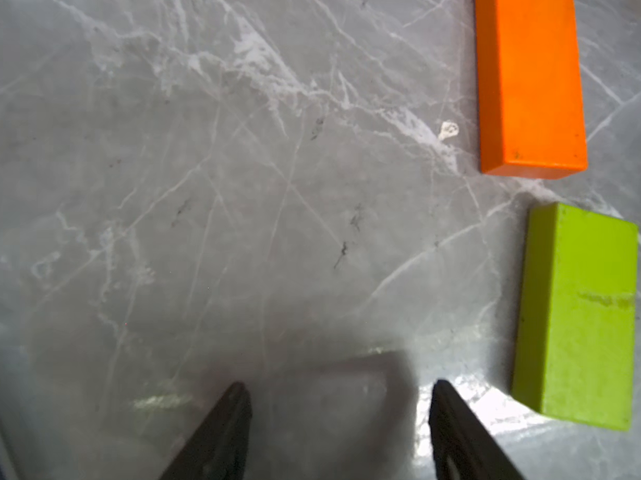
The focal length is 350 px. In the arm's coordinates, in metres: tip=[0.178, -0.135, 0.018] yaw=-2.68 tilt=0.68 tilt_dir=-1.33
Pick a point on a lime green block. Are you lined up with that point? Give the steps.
Lime green block: pixel (574, 362)
Spot straight below the gripper: (339, 390)
Gap right in the picture ≈ 0.067 m
Gap up in the picture ≈ 0.007 m
Picture right, in the arm's axes = (cos(yaw), sin(yaw)) = (cos(-2.68), sin(-2.68)) = (-0.895, -0.445)
Picture up, in the arm's axes = (-sin(yaw), cos(yaw)) = (0.445, -0.895)
Move = gap right × picture right + gap up × picture up = 0.067 × (-0.895, -0.445) + 0.007 × (0.445, -0.895) = (-0.057, -0.036) m
Target = tip + move = (0.178, -0.135) + (-0.057, -0.036) = (0.121, -0.171) m
Distance to move = √((-0.057)² + (-0.036)²) = 0.067 m
Lined up (within 0.02 m)? 0.067 ≥ 0.02, so no
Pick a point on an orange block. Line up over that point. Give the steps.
Orange block: pixel (532, 134)
Spot straight below the gripper: (339, 390)
Gap right in the picture ≈ 0.058 m
Gap up in the picture ≈ 0.070 m
Picture right, in the arm's axes = (cos(yaw), sin(yaw)) = (cos(-2.68), sin(-2.68)) = (-0.895, -0.445)
Picture up, in the arm's axes = (-sin(yaw), cos(yaw)) = (0.445, -0.895)
Move = gap right × picture right + gap up × picture up = 0.058 × (-0.895, -0.445) + 0.070 × (0.445, -0.895) = (-0.021, -0.088) m
Target = tip + move = (0.178, -0.135) + (-0.021, -0.088) = (0.157, -0.223) m
Distance to move = √((-0.021)² + (-0.088)²) = 0.090 m
Lined up to begin with (within 0.02 m)? 0.090 ≥ 0.02, so no
